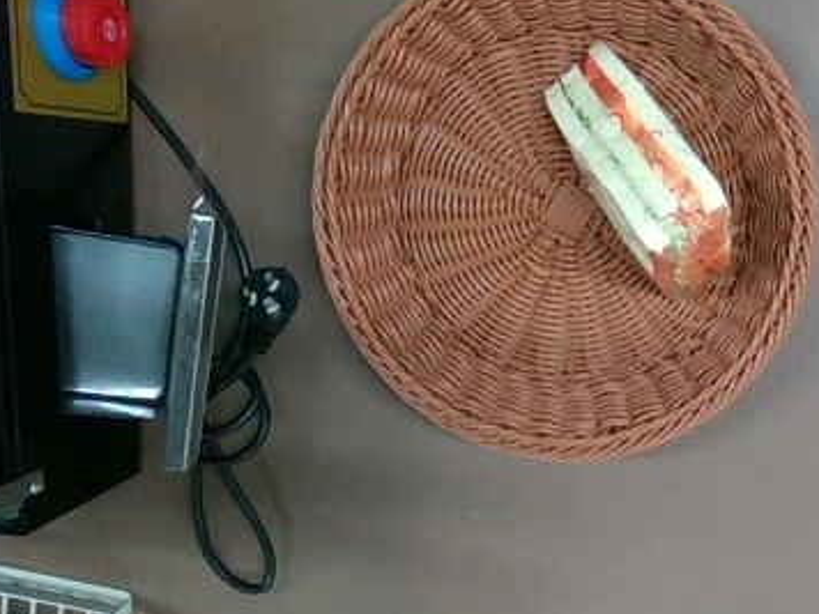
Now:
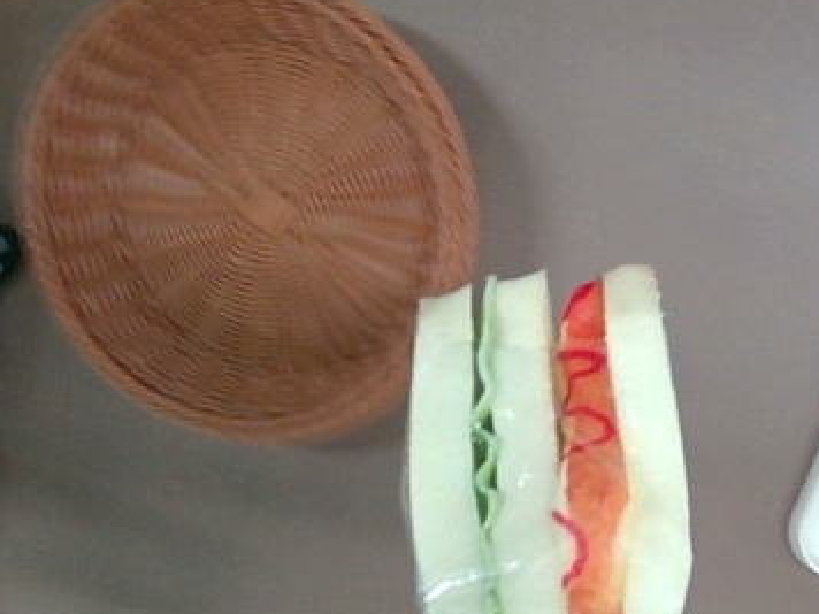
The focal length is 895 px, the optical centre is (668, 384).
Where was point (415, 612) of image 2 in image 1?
[753, 609]
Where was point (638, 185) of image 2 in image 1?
out of view
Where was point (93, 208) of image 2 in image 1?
[381, 236]
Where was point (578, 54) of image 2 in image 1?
out of view
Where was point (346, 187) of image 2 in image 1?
hidden
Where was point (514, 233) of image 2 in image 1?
out of view
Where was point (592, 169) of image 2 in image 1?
out of view
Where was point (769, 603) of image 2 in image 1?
out of view
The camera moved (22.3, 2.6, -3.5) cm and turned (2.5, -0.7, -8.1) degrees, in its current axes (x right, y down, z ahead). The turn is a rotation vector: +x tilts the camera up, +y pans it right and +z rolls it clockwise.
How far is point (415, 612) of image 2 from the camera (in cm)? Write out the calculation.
Same point in image 1: (753, 609)
Lens distortion: small
Corrected for the turn = (753, 609) rotated by (-2.5, 0.7, 8.1) degrees = (729, 662)
Disparity in x = 729 - 415 = 314 px
Pixels from centre = 729 - 668 = 61 px
Depth = (focal length × move right - pixels from centre × move ahead) / disparity = (895 × 22.3 - 61 × (-3.5)) / 314 = (19958.5 - (-213.5)) / 314 = 20172 / 314 = 64.2 cm
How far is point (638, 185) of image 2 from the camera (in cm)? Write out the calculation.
Same point in image 1: out of view, so can't triangulate
Depth by eye ≈ 59.0 cm
